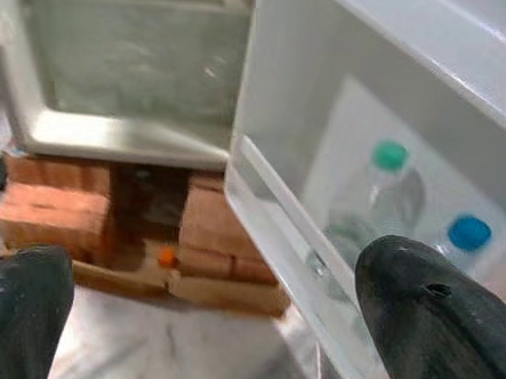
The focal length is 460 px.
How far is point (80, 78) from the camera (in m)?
0.805
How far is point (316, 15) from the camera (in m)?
0.430
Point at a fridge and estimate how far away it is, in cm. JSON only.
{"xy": [126, 139], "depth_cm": 82.1}
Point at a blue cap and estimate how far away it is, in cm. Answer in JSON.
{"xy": [470, 231], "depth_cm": 35.4}
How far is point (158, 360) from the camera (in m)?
0.838
